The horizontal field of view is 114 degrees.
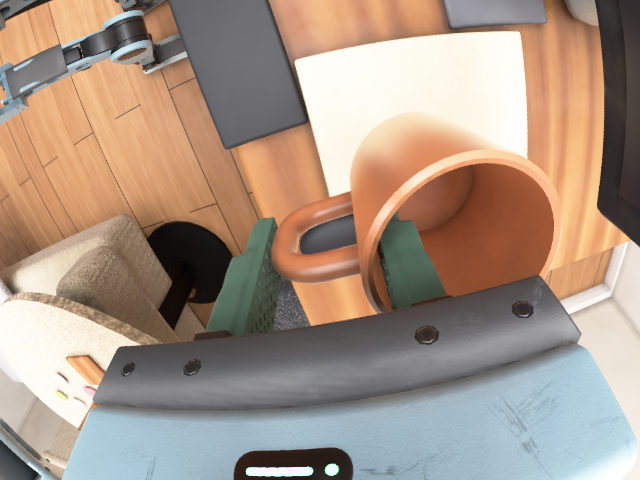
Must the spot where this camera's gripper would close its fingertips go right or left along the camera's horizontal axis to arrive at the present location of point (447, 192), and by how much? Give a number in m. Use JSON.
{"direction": "right", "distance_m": 0.068}

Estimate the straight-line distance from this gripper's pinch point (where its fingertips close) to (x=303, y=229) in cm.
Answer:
1.1

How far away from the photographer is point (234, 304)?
100mm

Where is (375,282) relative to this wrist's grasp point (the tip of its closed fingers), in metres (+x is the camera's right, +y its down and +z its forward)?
(0.017, 0.022, -0.043)

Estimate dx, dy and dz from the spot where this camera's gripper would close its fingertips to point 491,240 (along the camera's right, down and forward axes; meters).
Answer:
(0.079, 0.008, -0.016)

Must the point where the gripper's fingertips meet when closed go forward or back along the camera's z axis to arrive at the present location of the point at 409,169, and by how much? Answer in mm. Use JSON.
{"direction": "back", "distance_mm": 63}

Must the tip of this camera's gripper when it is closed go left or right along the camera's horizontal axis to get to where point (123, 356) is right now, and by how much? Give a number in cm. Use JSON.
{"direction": "left", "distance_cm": 5.5}

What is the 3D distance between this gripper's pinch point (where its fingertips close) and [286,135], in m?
0.186

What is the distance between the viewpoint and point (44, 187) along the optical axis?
111.4 centimetres

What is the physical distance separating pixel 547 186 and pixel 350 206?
90 millimetres

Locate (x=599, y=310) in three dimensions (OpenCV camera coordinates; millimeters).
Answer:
(1632, 412, 1342)

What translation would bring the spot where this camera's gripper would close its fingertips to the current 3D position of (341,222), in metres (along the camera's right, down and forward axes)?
(0.020, -0.010, 0.179)

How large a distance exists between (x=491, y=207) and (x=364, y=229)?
82 millimetres

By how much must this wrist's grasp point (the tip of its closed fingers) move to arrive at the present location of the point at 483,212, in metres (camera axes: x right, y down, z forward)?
(0.081, -0.006, -0.005)

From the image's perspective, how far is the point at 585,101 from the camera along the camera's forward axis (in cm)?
26.6

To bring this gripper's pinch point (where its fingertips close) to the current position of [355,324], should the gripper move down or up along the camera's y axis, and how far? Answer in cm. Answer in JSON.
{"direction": "down", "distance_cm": 2.5}

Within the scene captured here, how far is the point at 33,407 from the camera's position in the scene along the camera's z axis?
1862 mm

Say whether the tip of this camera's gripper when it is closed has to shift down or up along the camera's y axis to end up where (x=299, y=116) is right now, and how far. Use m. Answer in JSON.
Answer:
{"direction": "up", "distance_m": 0.108}

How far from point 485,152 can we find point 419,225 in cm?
9.9

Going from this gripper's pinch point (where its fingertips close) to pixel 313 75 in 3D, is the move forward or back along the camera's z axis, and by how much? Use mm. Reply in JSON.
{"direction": "forward", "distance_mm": 101}
